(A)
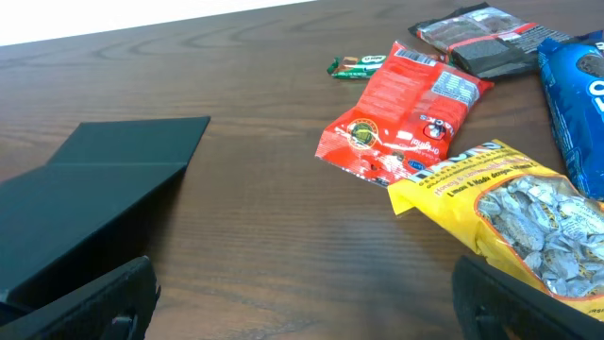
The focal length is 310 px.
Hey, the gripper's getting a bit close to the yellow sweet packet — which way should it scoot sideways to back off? left
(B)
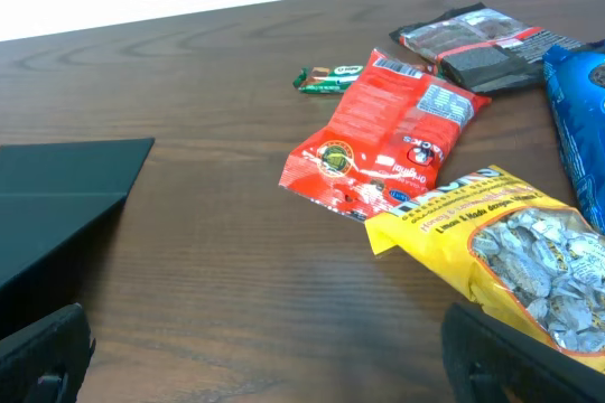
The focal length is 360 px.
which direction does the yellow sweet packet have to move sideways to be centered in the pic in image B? left
